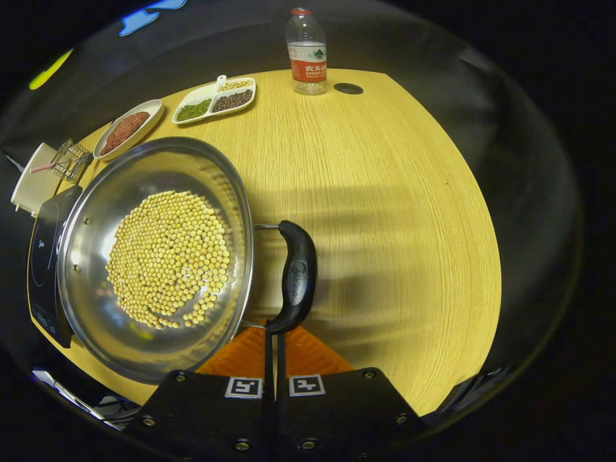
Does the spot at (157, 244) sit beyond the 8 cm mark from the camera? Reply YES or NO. YES.
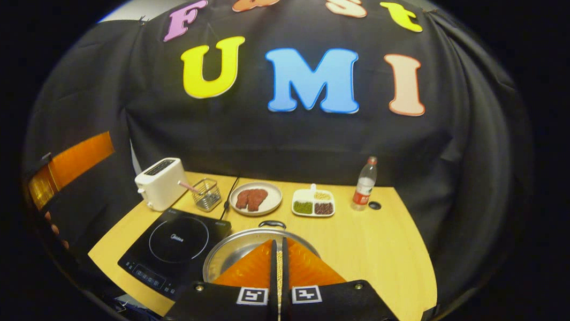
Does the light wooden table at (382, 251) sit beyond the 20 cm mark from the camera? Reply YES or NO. YES.
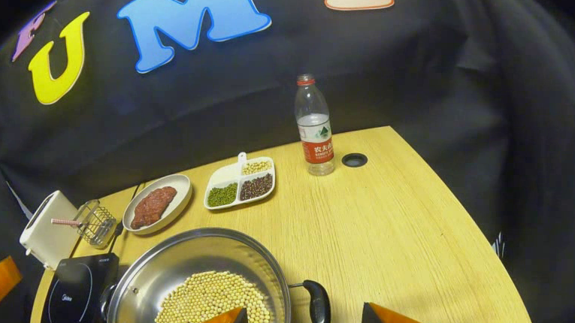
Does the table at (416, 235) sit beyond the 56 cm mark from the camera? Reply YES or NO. NO.
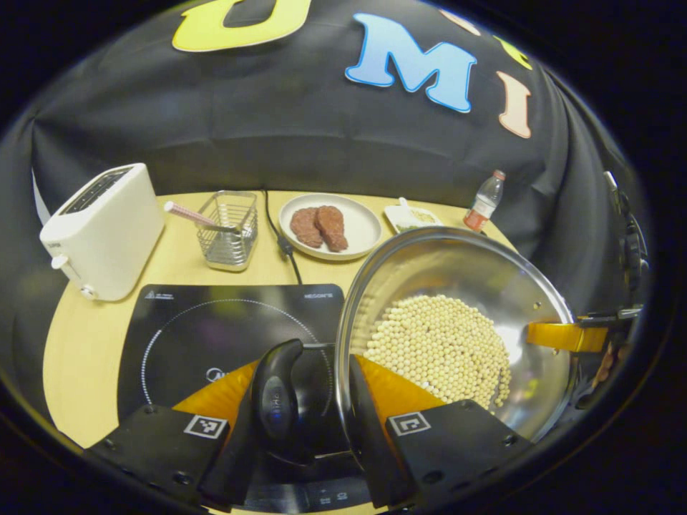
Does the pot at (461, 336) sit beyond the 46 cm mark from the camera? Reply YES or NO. NO.
